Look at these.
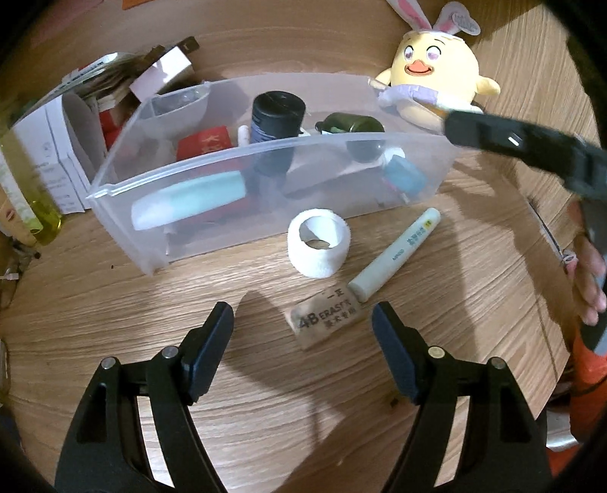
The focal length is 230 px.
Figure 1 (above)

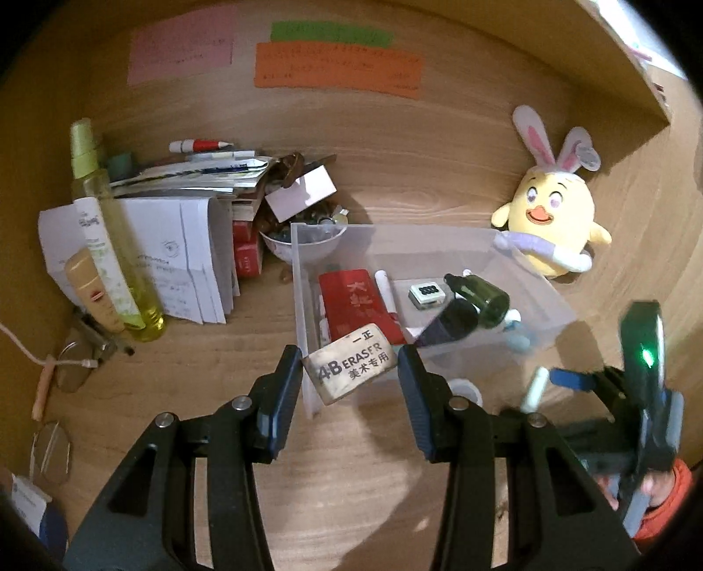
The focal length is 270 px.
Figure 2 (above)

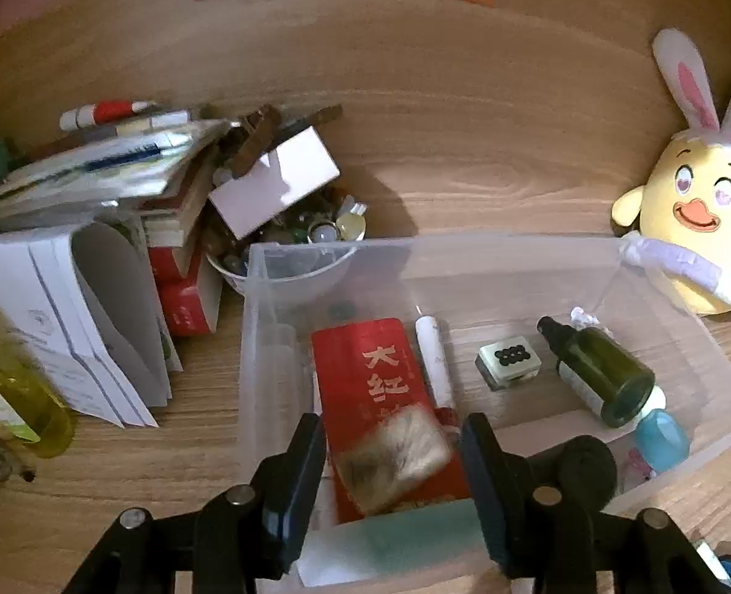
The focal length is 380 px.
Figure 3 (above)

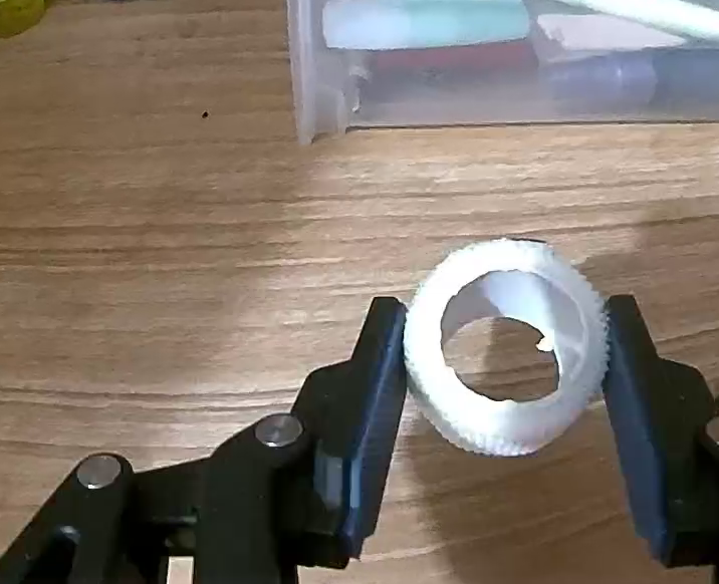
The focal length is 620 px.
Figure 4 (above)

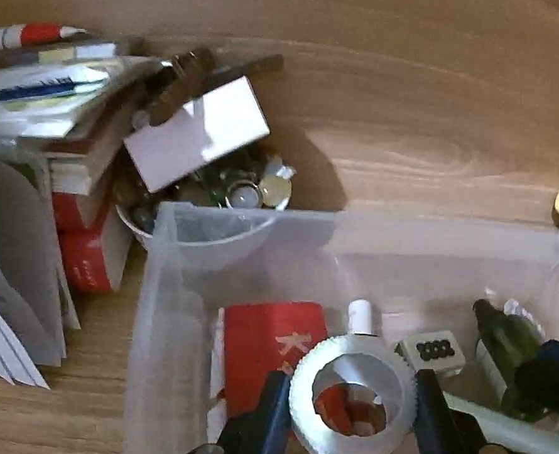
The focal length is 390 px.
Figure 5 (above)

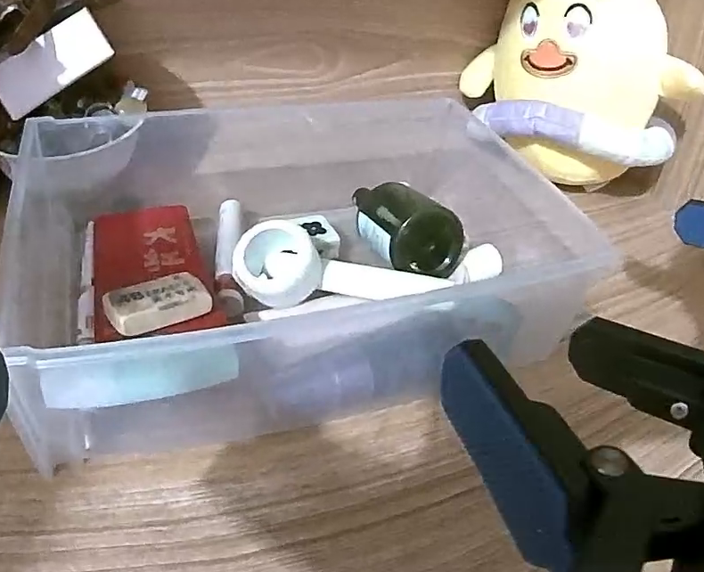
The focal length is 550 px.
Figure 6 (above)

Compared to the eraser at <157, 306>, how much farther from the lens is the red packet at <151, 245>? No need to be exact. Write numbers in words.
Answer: six centimetres
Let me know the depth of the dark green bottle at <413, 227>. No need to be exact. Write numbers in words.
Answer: twenty-six centimetres
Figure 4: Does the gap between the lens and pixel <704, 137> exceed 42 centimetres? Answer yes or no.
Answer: no
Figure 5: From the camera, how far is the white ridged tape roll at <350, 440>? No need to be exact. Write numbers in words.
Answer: nine centimetres
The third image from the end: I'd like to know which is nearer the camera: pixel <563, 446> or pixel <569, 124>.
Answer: pixel <563, 446>
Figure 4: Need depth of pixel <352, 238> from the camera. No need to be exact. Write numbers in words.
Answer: twenty centimetres
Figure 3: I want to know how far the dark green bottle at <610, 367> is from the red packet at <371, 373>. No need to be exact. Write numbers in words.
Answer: thirteen centimetres
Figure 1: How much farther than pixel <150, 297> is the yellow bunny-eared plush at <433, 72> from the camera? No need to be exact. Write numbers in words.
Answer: nine centimetres
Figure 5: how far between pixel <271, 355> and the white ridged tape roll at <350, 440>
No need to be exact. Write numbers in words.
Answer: nine centimetres
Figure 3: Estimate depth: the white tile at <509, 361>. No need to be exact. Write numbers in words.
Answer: twenty-one centimetres
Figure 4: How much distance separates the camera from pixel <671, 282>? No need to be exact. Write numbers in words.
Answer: nineteen centimetres
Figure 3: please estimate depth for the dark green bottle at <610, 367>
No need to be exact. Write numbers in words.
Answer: seventeen centimetres
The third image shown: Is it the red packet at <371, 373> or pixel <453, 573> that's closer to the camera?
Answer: pixel <453, 573>
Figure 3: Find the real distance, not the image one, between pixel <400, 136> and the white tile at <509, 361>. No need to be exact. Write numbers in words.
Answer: eighteen centimetres
